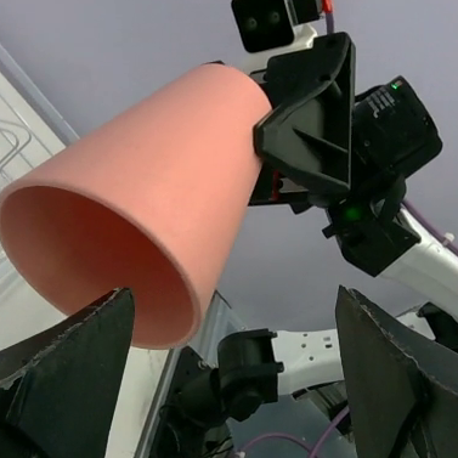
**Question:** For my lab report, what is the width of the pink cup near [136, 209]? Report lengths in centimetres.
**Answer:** 7.8cm

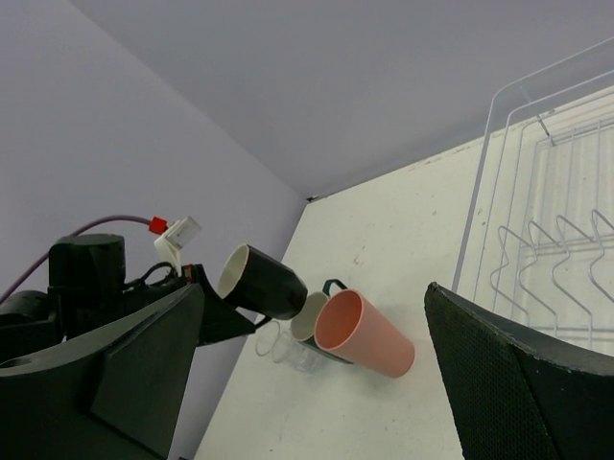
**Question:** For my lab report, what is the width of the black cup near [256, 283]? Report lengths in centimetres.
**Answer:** 7.3cm

